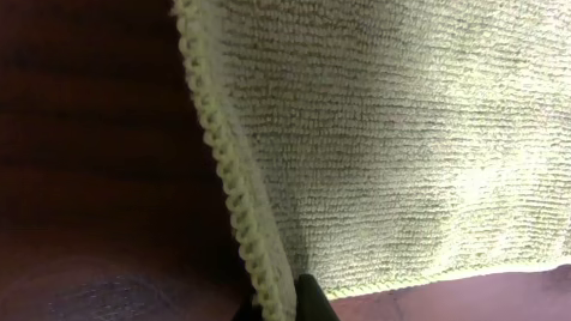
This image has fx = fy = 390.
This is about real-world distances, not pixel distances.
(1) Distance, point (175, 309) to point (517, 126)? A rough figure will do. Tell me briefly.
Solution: About 4 inches apart.
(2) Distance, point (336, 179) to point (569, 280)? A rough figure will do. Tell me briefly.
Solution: About 6 inches apart.
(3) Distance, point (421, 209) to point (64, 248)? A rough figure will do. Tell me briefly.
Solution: About 3 inches apart.
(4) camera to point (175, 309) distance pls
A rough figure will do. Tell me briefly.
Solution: Approximately 3 inches.
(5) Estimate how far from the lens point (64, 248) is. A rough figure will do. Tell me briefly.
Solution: 3 inches or so.
